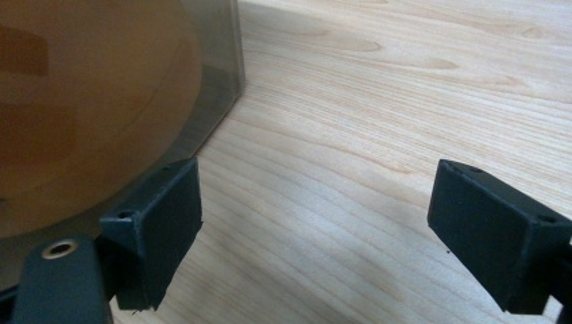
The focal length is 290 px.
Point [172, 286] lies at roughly 12.0 centimeters from the camera.
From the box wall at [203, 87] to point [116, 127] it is 4.8 centimeters.
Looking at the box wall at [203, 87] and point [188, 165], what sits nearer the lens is point [188, 165].
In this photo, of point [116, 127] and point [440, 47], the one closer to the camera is point [116, 127].
